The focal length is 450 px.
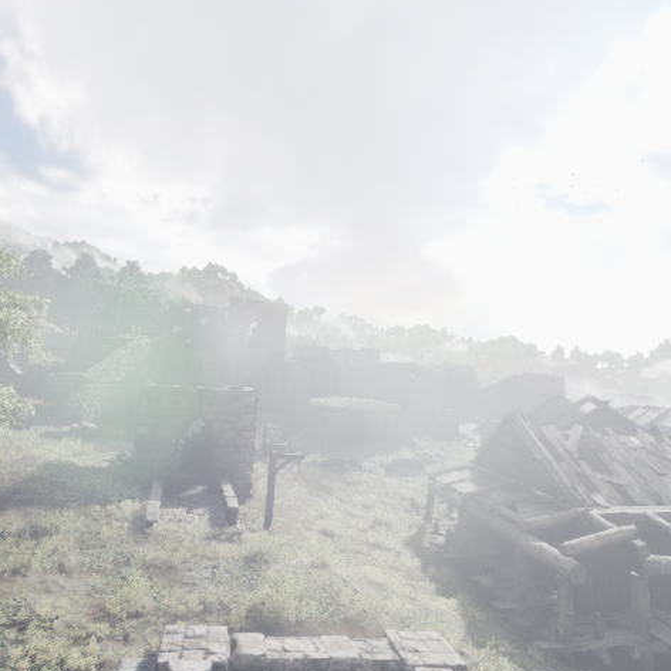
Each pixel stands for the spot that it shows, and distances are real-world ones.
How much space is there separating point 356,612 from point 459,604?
15.5 feet

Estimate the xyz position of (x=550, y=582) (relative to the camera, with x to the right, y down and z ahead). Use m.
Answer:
(8.20, 9.50, 18.55)

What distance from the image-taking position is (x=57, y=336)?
2718 inches

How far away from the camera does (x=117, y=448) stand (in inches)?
1155

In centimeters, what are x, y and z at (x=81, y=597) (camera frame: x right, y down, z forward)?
(-719, 741, 1272)

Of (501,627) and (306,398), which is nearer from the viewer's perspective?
(501,627)

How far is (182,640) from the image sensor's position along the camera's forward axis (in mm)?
9039

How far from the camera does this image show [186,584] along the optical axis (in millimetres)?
14043

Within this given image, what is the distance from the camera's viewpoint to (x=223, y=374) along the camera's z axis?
43.7m

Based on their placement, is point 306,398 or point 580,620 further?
point 306,398

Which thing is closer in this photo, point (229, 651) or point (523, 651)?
point (229, 651)

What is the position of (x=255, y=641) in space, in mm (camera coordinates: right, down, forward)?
(-1644, 6138, 9302)

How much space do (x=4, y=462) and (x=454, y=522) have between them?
74.4 ft

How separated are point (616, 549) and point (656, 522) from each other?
1.65 m

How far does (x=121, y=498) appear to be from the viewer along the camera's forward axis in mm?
18285

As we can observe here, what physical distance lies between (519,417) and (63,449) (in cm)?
2387

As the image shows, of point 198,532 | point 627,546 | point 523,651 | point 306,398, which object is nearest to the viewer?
point 523,651

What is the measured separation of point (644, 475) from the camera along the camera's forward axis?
777 inches

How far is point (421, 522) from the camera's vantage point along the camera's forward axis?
25.3 meters

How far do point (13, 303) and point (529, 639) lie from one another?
20293mm

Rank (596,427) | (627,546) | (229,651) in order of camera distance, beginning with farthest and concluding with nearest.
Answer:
(596,427) → (627,546) → (229,651)

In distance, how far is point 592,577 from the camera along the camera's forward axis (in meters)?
16.7

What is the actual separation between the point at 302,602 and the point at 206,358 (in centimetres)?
3224
